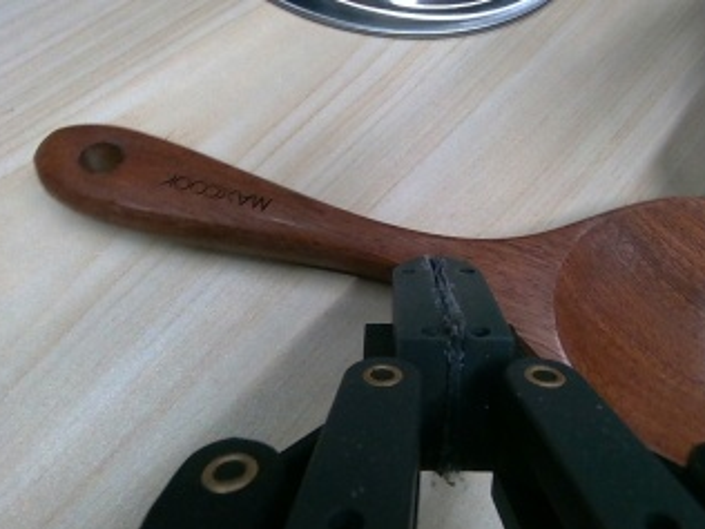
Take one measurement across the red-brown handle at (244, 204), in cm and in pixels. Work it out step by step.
Real span ≈ 1.8 cm
Edge pixels: (230, 249), (254, 177)
Span in pixels = √((254 - 230)² + (249 - 177)²) = 76 px
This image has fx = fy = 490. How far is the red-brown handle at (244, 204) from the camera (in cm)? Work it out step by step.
Distance from the camera = focal length × real span / span in pixels = 490 × 1.8 / 76 = 11.6 cm
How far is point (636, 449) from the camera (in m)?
0.06
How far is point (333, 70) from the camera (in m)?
0.15
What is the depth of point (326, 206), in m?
0.11
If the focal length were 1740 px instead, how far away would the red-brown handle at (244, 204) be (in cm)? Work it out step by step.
Distance from the camera = focal length × real span / span in pixels = 1740 × 1.8 / 76 = 41.2 cm
